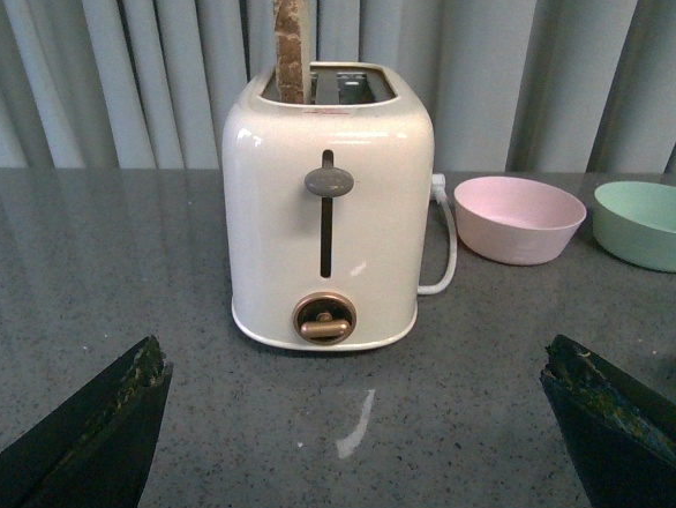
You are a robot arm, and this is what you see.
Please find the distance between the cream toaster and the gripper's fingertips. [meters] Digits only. 0.137
